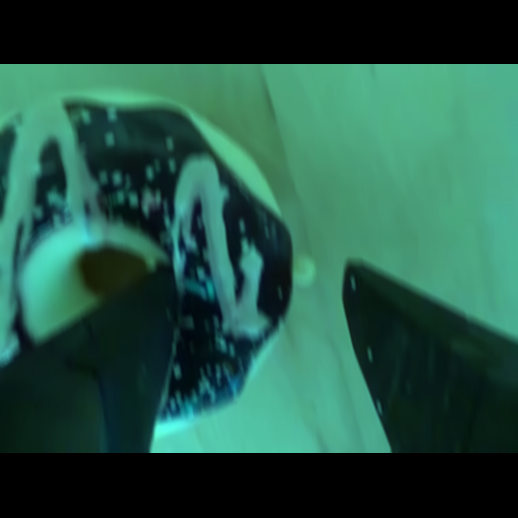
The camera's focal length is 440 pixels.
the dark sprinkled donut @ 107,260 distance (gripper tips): 4 cm
